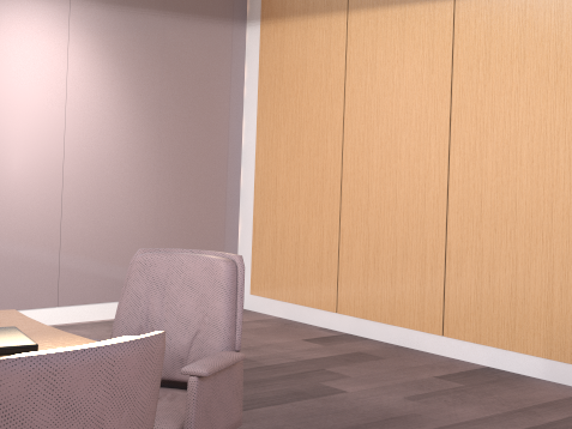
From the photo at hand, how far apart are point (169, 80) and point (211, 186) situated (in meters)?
0.93

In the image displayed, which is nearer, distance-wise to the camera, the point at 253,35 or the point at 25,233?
the point at 25,233

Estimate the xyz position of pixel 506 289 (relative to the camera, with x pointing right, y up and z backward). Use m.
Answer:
(1.38, -0.47, -6.61)

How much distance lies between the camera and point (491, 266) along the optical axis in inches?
264

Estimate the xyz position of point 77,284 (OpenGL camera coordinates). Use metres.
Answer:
(-1.51, -0.50, -8.06)

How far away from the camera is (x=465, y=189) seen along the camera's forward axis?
6.86 m

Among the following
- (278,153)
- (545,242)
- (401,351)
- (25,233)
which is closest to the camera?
(545,242)

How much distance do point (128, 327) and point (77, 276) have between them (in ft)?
13.0

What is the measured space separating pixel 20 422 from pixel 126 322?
1.94 metres

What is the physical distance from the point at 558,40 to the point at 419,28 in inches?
47.7

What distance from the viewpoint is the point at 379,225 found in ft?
24.7

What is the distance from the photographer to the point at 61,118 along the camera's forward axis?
7862 mm

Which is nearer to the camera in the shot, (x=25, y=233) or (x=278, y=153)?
(x=25, y=233)

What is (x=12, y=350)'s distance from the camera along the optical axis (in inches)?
127

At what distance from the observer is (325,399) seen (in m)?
5.86

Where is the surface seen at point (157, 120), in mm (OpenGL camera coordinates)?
(-984, 732, -8340)

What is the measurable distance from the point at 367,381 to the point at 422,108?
6.40ft

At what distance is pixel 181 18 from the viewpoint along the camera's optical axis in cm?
839

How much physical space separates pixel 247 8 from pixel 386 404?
4.12 metres

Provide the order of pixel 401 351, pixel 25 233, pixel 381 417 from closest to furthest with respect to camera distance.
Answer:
pixel 381 417 → pixel 401 351 → pixel 25 233

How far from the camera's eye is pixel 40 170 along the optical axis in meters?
7.80

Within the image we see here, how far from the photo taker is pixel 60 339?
11.4 feet
